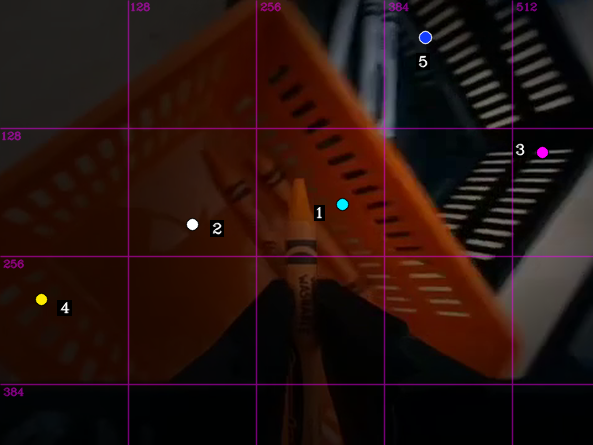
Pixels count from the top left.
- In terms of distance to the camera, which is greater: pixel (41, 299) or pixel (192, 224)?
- That's pixel (192, 224).
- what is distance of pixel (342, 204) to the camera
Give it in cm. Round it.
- The camera is 15 centimeters from pixel (342, 204).
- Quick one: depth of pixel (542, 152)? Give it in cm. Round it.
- That's 20 centimeters.
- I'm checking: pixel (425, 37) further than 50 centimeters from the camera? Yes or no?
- no
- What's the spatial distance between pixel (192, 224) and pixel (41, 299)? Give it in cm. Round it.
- approx 6 centimeters
